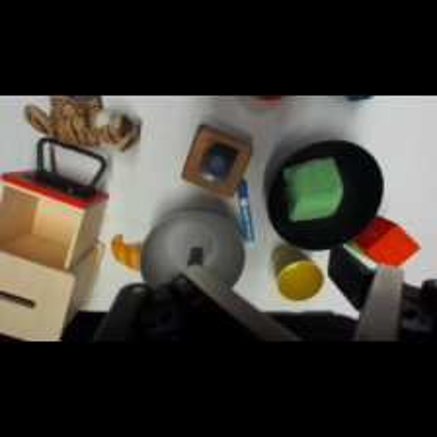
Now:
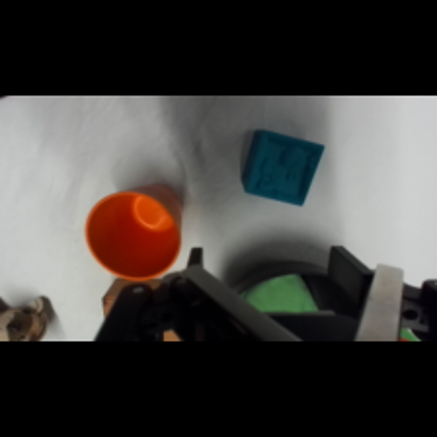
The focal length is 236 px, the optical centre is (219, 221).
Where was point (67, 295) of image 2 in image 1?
[157, 124]
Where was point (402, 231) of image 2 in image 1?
[407, 160]
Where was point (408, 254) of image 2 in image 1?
[403, 180]
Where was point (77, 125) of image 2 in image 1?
out of view
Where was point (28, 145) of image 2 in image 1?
out of view
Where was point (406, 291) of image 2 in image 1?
on the gripper
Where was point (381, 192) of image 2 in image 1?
[406, 125]
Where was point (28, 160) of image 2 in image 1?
out of view
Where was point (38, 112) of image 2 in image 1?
out of view
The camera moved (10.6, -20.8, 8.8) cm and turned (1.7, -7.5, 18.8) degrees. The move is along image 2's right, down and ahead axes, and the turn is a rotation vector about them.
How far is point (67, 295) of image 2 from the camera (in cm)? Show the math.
In image 1: (157, 124)
Lens distortion: small
Corrected for the turn = (157, 124) rotated by (-1.7, 7.5, -18.8) degrees = (164, 154)
Parallax in y = 154 − 295 = -141 px
Pixels from centre = 154 − 221 = -67 px
Depth = (focal length × move down − pixels from centre × move ahead) ÷ parallax = (236 × (-20.8) − (-67) × 8.8) ÷ (-141) = (-4908.8 − (-589.6)) ÷ (-141) = -4319.2 ÷ (-141) = 30.6 cm
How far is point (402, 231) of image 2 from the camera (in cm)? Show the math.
In image 1: (407, 160)
Lens distortion: small
Corrected for the turn = (407, 160) rotated by (-1.7, 7.5, -18.8) degrees = (427, 92)
Parallax in y = 92 − 231 = -139 px
Pixels from centre = 92 − 221 = -129 px
Depth = (focal length × move down − pixels from centre × move ahead) ÷ parallax = (236 × (-20.8) − (-129) × 8.8) ÷ (-139) = (-4908.8 − (-1135.2)) ÷ (-139) = -3773.6 ÷ (-139) = 27.1 cm
